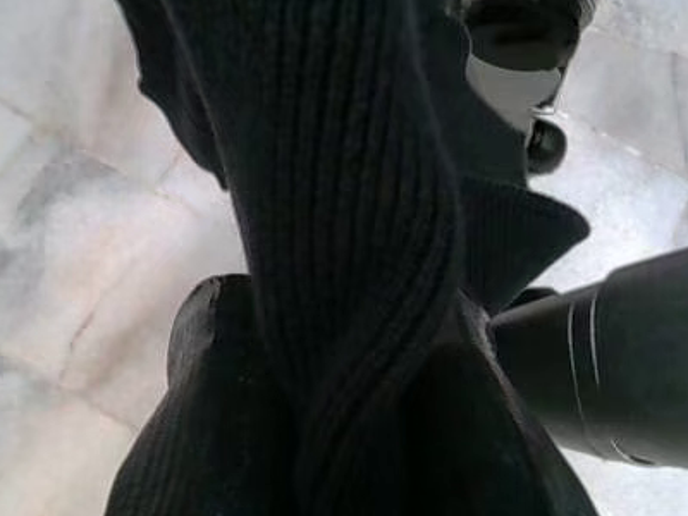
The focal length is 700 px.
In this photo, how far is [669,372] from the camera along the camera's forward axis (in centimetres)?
27.2

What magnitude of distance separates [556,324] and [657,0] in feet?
2.283

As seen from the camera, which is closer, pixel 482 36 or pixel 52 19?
pixel 482 36

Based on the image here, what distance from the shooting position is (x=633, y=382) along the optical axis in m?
0.285

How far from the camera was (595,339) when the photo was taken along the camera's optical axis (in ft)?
0.991

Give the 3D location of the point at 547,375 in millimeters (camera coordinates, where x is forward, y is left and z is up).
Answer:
(321, -90, -53)

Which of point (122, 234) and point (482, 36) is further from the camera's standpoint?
point (122, 234)

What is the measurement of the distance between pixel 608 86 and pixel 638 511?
0.491 m

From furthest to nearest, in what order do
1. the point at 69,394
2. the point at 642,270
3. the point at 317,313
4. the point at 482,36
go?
1. the point at 69,394
2. the point at 482,36
3. the point at 642,270
4. the point at 317,313

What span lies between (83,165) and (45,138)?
0.065 meters

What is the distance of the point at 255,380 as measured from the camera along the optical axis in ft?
0.204

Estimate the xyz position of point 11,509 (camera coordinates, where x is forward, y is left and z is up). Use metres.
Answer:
(0.828, 0.417, -0.317)

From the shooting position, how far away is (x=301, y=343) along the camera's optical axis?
0.202 feet

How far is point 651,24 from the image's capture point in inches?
34.17

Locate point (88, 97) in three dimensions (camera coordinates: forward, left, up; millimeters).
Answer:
(871, 328, 207)

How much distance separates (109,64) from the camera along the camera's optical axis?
0.875 m

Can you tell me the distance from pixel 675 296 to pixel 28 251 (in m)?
0.781

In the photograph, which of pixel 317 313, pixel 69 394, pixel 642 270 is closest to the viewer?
pixel 317 313

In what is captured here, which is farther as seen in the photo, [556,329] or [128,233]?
[128,233]

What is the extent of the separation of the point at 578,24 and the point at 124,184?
0.575m

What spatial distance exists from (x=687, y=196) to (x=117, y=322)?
691mm

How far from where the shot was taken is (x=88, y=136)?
2.838 ft

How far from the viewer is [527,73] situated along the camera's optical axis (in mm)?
522
